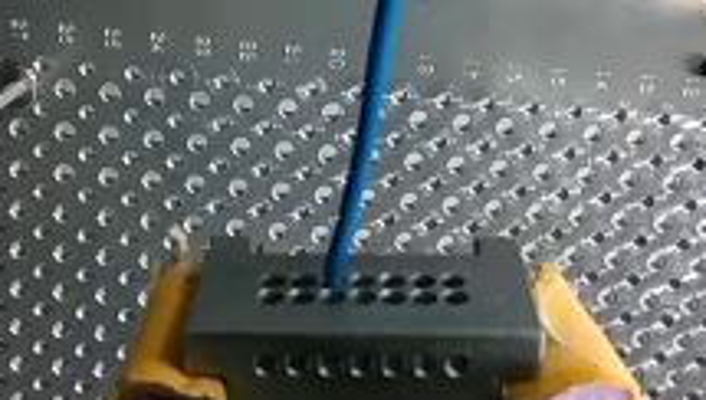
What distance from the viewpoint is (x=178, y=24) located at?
1.416ft

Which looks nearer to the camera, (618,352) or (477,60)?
(477,60)

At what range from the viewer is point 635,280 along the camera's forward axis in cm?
47.8

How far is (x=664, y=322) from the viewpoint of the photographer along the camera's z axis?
0.49 metres

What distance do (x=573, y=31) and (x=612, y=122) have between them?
0.154ft

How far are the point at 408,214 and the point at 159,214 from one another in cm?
11.7

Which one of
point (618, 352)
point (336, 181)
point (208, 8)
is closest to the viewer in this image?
point (208, 8)

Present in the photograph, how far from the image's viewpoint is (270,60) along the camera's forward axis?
0.44 metres

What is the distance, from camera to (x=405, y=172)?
45.6cm

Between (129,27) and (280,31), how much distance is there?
0.218ft

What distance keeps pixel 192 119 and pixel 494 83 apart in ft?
0.45

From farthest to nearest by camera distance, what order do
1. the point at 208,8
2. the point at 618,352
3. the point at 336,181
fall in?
the point at 618,352, the point at 336,181, the point at 208,8

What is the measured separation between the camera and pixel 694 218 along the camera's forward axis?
465mm

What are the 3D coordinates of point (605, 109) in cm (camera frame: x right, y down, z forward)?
(11.5, -4.1, 44.7)

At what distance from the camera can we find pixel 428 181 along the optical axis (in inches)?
18.11

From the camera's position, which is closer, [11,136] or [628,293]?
[11,136]

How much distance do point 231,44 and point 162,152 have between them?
0.06m

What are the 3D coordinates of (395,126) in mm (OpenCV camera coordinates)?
(19, -34, 449)

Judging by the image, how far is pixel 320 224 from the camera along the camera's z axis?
0.47 m

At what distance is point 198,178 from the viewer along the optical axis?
18.03 inches

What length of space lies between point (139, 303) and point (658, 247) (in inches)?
9.79

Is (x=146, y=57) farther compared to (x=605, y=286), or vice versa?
(x=605, y=286)

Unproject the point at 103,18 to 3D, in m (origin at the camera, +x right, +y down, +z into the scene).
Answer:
(-0.109, -0.080, 0.430)
